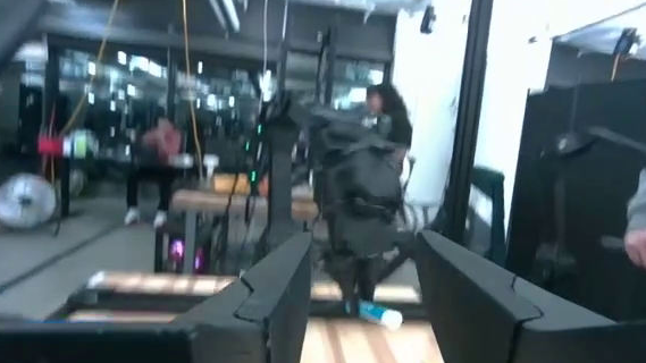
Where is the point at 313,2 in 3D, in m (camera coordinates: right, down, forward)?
(-0.101, -2.068, 4.267)

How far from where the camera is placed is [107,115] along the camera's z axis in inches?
161.72

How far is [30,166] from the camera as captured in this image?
409.1 cm

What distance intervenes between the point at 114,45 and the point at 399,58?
3.152m

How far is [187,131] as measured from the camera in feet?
13.857

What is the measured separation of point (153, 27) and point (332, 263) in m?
4.377

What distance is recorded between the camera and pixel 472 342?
7.3 centimetres

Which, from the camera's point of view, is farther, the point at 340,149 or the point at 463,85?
the point at 463,85

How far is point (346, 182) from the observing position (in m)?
0.438

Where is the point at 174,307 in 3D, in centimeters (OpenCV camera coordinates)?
(-28.8, 24.6, 71.7)

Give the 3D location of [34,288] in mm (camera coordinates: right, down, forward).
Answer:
(-2035, 759, 2622)

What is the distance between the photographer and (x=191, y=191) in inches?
83.46

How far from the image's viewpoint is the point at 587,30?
361.4 centimetres

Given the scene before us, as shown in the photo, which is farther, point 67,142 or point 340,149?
point 67,142

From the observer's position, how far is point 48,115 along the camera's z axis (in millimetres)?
4062

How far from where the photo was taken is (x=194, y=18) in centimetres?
407.3

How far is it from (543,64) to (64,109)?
5.094m

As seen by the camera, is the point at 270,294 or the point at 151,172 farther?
the point at 151,172

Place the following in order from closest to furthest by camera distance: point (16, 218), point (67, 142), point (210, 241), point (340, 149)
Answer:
1. point (340, 149)
2. point (210, 241)
3. point (16, 218)
4. point (67, 142)

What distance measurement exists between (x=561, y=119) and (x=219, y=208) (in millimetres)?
2282

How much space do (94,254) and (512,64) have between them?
14.365ft

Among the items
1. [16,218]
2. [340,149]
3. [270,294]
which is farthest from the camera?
[16,218]

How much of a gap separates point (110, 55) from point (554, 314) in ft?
15.884
